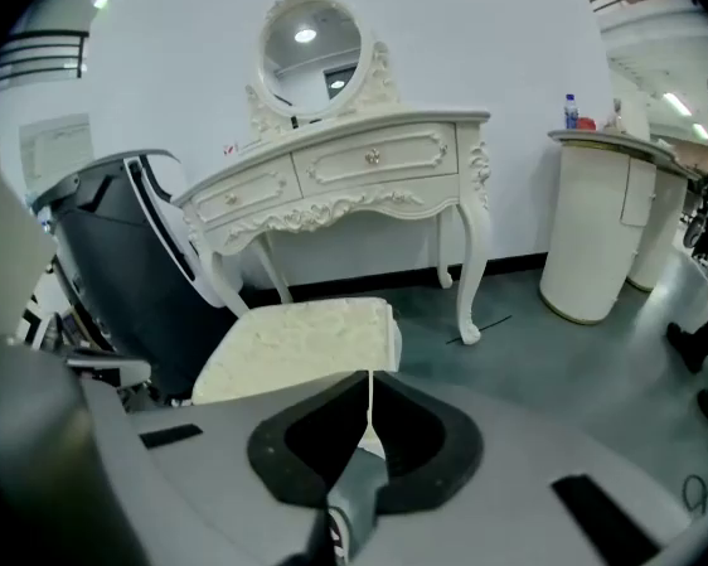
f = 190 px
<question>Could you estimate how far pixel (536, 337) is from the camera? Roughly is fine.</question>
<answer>~551 mm</answer>
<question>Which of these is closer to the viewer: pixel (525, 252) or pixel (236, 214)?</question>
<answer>pixel (236, 214)</answer>
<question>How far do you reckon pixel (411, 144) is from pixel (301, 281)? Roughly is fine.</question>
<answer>~920 mm</answer>
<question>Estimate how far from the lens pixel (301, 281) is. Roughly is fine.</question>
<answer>~1107 mm</answer>
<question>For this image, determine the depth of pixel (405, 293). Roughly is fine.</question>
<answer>~964 mm</answer>
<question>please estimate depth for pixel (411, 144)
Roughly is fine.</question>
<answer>~350 mm</answer>
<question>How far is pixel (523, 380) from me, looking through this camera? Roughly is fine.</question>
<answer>~465 mm</answer>
